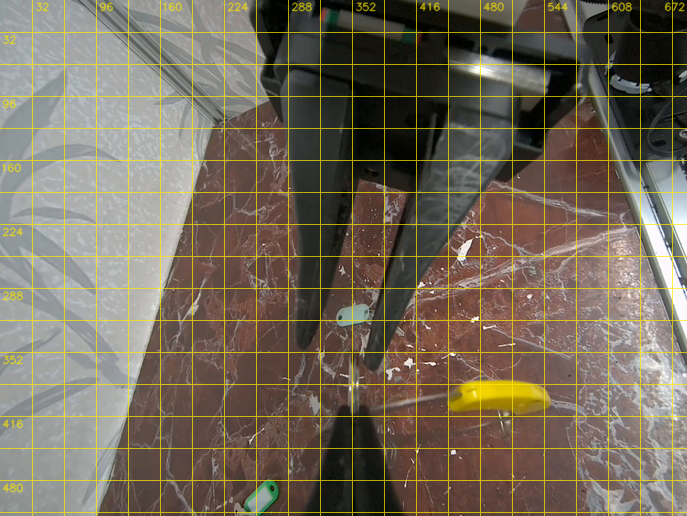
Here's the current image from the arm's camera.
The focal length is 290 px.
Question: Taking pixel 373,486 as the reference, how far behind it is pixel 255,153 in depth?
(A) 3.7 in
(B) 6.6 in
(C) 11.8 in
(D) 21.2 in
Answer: D

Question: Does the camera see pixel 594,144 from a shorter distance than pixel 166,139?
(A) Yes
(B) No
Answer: A

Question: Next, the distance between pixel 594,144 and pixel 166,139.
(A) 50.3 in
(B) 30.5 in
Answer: B

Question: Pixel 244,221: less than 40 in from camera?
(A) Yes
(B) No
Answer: A

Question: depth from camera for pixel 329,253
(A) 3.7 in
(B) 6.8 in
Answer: A

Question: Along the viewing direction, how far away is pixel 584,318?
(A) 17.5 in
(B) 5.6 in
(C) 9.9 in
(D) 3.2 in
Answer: C

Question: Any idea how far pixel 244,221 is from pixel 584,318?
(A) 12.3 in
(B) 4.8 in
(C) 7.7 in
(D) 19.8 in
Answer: D

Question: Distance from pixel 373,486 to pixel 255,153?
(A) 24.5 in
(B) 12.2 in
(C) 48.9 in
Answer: A

